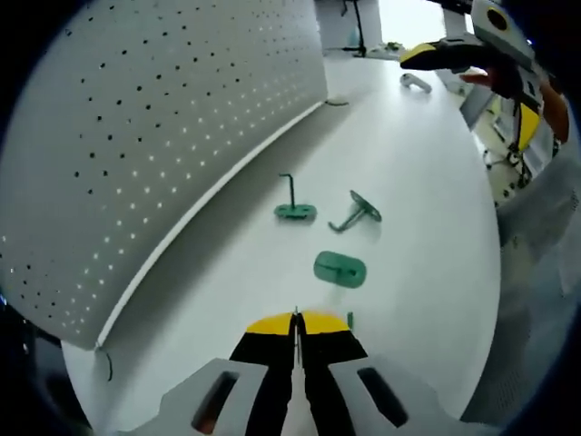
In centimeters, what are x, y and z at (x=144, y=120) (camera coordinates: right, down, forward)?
(-15.4, -10.6, 13.5)

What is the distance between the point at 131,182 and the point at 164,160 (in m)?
0.048

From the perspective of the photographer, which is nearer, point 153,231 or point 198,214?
point 153,231

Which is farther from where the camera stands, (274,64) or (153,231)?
(274,64)

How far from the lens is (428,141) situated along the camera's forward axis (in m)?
0.255

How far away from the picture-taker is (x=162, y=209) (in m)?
0.197

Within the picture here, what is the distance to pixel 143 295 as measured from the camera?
174 mm

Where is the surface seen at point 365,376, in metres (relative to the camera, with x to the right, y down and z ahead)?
(0.025, 0.053, 0.047)

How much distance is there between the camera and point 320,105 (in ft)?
1.307

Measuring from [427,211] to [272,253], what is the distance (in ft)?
0.571

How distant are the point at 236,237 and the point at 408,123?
377 millimetres

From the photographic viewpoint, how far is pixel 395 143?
26.0cm

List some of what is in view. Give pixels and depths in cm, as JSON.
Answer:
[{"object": "tilted hook", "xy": [356, 212], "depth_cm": 19.3}, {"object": "white perforated panel", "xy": [137, 137], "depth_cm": 13.7}, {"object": "oval mounting plate", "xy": [340, 269], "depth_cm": 15.5}, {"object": "white table", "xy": [427, 182], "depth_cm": 20.2}]

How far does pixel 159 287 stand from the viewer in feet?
0.588

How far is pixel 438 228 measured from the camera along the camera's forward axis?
0.163 m

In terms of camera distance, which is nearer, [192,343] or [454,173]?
[192,343]

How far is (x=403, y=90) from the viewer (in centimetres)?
44.7

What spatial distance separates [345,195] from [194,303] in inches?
7.83
